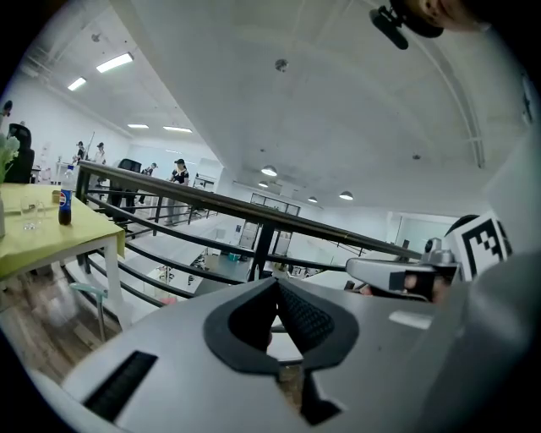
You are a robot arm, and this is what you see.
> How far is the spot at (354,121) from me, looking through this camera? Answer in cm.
221.1
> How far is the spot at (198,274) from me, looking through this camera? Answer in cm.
57.6
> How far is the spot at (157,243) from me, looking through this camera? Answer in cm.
159.8
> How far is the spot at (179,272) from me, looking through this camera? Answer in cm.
327.0
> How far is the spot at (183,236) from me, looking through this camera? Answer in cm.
54.7
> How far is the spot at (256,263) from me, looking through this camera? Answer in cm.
61.1
